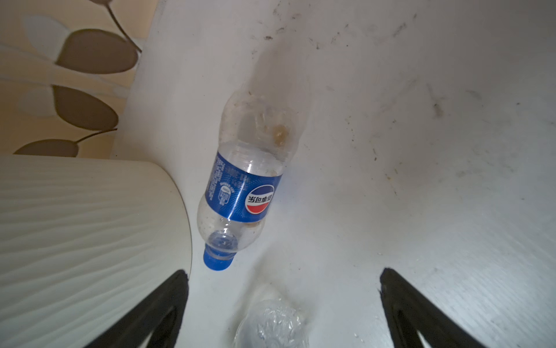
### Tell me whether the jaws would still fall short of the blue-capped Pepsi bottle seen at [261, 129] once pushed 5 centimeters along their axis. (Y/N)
Y

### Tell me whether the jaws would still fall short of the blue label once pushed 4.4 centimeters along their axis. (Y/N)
Y

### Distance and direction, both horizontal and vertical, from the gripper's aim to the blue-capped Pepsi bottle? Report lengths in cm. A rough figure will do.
left by 1 centimeter / up by 5 centimeters

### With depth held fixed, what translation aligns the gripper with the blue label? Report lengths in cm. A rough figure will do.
left by 3 centimeters / up by 1 centimeter

